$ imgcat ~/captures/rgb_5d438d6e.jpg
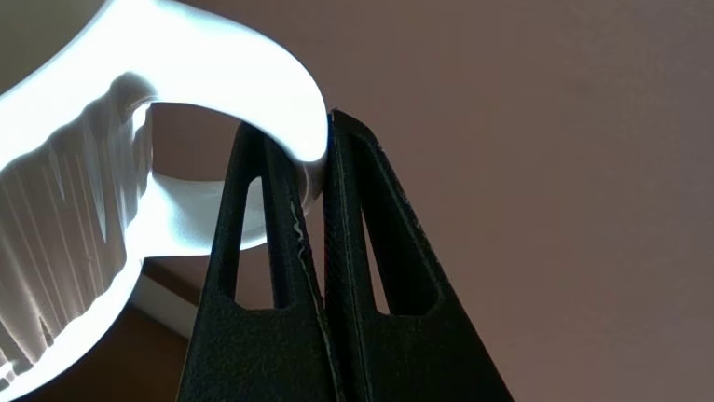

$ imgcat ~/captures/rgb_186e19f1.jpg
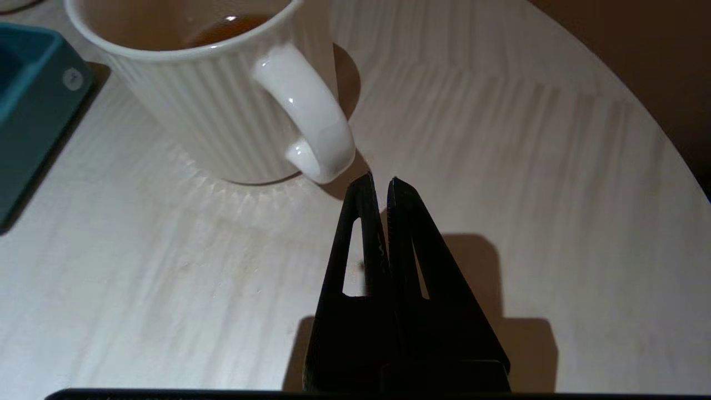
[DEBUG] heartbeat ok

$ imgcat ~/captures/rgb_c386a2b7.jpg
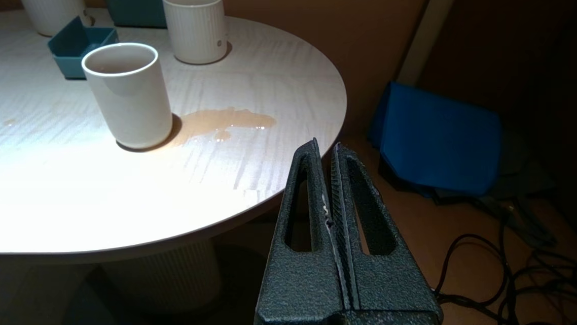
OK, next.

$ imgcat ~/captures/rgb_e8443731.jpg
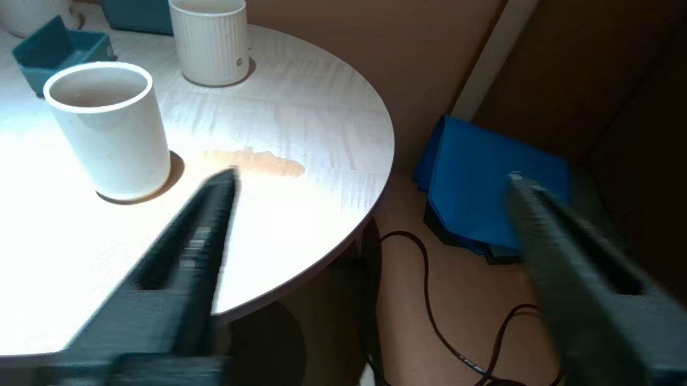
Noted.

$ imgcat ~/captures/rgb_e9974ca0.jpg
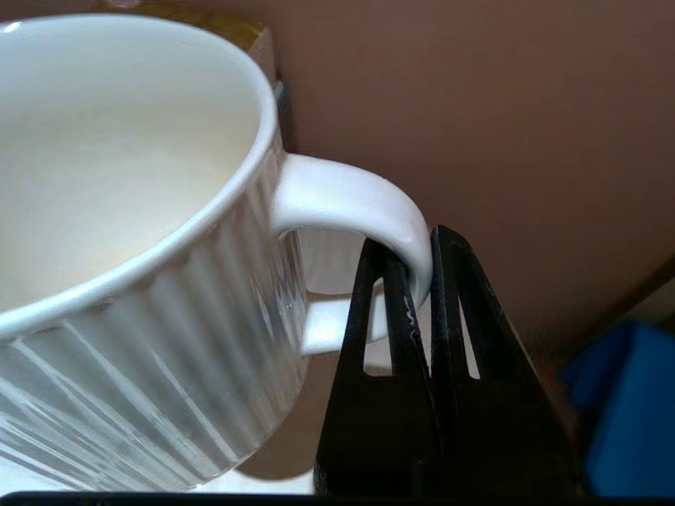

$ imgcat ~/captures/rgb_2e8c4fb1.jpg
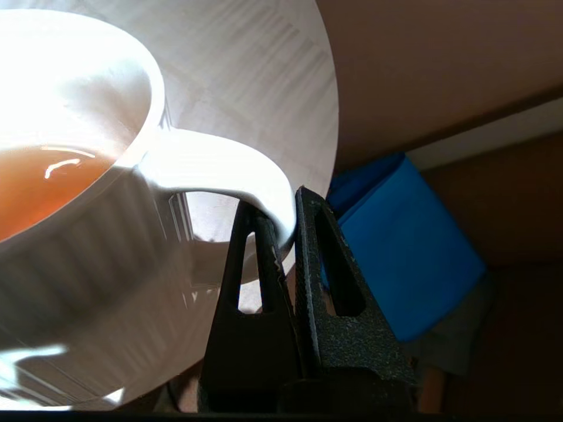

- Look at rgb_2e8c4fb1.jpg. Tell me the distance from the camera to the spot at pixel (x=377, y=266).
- Estimated at 652 millimeters.
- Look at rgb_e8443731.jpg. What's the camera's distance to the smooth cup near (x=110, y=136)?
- 271 millimeters.
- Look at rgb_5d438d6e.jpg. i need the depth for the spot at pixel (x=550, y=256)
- I'd say 555 millimeters.
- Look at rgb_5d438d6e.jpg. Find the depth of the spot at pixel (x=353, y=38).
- 504 millimeters from the camera.
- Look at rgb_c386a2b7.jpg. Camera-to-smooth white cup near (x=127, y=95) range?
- Around 328 millimeters.
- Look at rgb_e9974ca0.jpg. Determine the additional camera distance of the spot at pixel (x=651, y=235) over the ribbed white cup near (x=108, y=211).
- It's 367 millimeters deeper.
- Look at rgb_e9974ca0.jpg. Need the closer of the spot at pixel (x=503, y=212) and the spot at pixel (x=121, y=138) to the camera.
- The spot at pixel (x=121, y=138) is nearer the lens.
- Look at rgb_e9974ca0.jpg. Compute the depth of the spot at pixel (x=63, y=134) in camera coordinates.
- It's 125 millimeters away.
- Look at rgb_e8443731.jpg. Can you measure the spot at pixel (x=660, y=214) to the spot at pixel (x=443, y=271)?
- That's roughly 408 millimeters.
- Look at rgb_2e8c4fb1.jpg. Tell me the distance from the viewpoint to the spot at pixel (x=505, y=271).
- Around 784 millimeters.
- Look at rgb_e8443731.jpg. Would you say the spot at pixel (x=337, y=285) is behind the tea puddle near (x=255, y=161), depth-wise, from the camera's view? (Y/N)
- Y
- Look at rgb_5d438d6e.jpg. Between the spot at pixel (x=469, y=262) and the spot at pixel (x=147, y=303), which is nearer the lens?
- The spot at pixel (x=469, y=262) is nearer the lens.
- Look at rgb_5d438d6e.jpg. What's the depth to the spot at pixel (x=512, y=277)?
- About 576 millimeters from the camera.
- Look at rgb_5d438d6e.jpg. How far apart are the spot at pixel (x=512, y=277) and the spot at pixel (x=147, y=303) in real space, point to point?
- Straight line: 404 millimeters.
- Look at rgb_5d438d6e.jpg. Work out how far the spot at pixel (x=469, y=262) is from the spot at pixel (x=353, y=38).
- They're about 232 millimeters apart.
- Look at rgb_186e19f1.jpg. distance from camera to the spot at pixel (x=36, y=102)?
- Estimated at 192 millimeters.
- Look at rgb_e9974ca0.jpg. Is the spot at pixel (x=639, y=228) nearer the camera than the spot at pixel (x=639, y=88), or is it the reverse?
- The spot at pixel (x=639, y=88) is closest.
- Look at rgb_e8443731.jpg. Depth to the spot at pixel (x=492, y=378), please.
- The camera is 551 millimeters from the spot at pixel (x=492, y=378).
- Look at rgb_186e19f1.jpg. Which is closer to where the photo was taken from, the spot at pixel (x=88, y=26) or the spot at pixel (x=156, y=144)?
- The spot at pixel (x=88, y=26) is nearer the lens.
